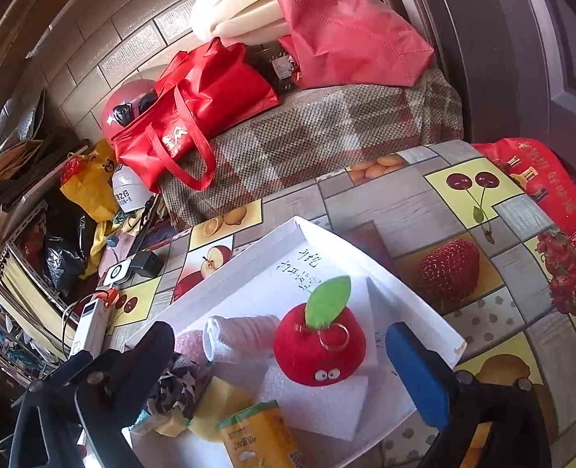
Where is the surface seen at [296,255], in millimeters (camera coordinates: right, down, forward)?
(11, 28, 330)

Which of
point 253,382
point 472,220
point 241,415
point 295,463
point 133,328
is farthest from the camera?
point 133,328

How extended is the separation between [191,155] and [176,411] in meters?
0.498

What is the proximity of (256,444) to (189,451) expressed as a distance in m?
0.112

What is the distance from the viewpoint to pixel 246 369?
209 millimetres

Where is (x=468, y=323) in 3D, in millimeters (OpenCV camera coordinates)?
(166, 79, 176)

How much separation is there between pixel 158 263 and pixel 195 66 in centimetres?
41.6

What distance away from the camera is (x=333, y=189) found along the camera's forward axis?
16.00 inches

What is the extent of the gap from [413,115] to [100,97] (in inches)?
40.93

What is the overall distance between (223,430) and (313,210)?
321mm

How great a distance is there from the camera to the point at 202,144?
1.504 feet

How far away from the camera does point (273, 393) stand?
185mm

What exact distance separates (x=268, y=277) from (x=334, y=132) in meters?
0.342

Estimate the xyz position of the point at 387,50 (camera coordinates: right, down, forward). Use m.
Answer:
(0.179, -0.332, 0.339)

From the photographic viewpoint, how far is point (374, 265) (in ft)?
0.724

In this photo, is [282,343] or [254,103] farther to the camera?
[254,103]

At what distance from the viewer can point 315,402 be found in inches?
6.56

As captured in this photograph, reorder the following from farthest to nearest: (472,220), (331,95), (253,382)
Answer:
(331,95) → (472,220) → (253,382)

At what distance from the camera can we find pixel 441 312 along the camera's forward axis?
19.7 centimetres

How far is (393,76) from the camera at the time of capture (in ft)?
1.204

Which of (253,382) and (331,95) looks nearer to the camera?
(253,382)

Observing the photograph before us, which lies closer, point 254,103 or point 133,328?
point 133,328

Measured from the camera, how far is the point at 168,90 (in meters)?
0.433
